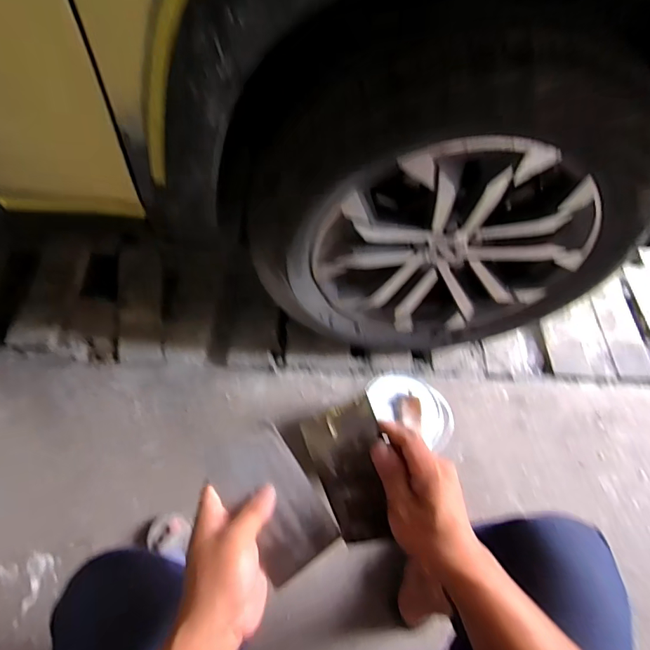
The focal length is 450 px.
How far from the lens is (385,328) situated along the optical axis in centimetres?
104.3

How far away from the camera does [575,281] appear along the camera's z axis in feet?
3.035

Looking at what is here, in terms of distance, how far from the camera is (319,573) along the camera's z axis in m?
0.847

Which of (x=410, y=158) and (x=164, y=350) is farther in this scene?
(x=164, y=350)

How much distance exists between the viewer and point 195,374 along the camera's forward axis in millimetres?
1057

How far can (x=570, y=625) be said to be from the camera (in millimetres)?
441

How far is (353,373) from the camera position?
112.7 cm

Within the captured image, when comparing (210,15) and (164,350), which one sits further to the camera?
(164,350)

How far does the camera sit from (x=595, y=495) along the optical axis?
3.223 ft

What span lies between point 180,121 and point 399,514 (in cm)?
52.5

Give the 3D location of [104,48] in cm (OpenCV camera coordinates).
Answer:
(-25.1, -31.6, 50.8)

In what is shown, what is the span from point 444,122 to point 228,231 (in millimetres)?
390

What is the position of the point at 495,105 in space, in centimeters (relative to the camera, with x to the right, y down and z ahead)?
(21.4, -27.5, 55.9)

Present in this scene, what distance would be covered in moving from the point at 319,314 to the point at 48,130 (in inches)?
22.62

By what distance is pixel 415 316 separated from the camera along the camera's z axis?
40.45 inches

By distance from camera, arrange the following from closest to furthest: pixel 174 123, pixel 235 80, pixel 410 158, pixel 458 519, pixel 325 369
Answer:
pixel 458 519
pixel 235 80
pixel 174 123
pixel 410 158
pixel 325 369

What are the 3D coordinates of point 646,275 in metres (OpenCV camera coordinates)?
(0.965, -0.149, 1.340)

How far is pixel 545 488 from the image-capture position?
0.988m

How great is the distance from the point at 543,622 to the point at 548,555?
5.67 inches

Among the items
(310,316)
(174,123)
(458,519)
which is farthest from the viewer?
(310,316)

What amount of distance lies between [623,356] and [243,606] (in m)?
1.215

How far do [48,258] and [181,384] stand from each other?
550 millimetres

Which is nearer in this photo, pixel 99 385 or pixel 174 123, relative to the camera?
pixel 174 123
